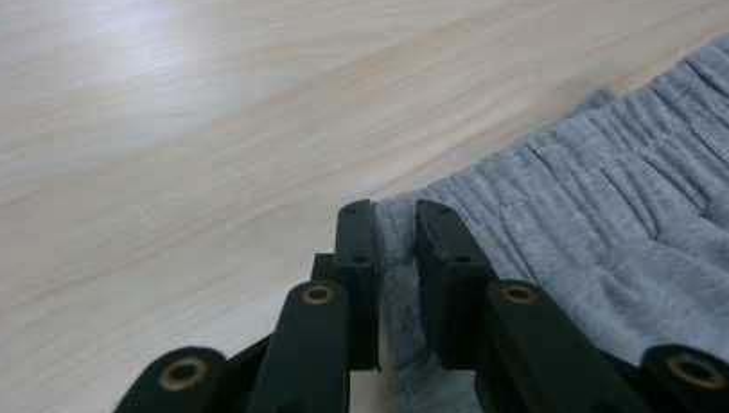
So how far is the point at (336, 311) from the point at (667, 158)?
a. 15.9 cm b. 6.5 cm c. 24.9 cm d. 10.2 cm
a
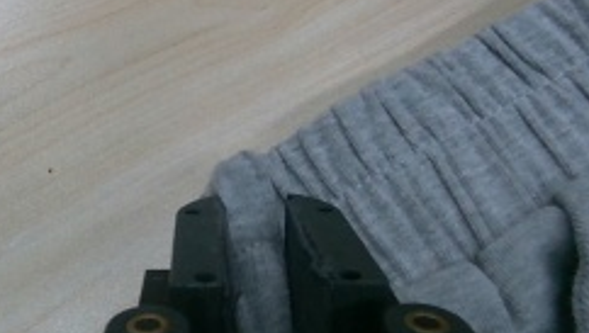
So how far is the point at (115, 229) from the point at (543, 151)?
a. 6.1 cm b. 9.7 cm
b
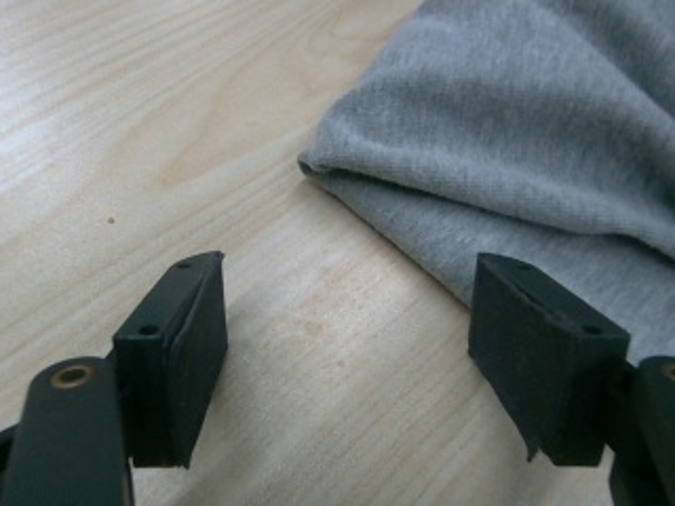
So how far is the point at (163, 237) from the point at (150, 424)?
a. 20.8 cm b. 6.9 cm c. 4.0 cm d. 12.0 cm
b
